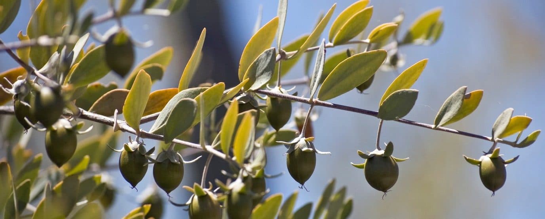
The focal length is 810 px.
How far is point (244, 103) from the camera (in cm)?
35.5
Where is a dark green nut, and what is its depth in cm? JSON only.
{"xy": [492, 169], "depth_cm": 35.5}
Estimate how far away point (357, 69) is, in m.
0.345
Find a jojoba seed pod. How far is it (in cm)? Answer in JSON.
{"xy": [120, 53], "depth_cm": 29.8}
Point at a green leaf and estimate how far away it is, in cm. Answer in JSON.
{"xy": [351, 73], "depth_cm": 34.7}
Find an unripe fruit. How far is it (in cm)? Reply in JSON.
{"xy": [60, 142], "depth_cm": 33.5}
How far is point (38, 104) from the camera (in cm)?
29.0
